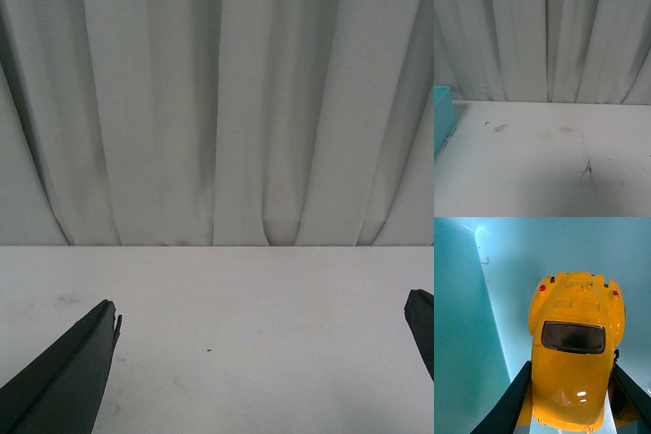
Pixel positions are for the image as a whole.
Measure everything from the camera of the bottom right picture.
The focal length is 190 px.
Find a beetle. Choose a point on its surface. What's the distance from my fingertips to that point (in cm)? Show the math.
Where the fingertips would meet: at (565, 362), depth ≈ 10.2 cm
Beetle: at (572, 348), depth ≈ 7.8 cm
Forward = object depth - fingertip depth = 7.8 - 10.2 = -2.4 cm
Right of the fingertips ≈ 0.1 cm
Down from the fingertips ≈ -1.1 cm
Straight-line distance = √(forward² + right² + down²) = √((-2.4)² + 0.1² + (-1.1)²) = 2.6 cm
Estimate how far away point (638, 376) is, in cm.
13.0
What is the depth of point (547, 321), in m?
0.08
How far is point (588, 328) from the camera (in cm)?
7.9
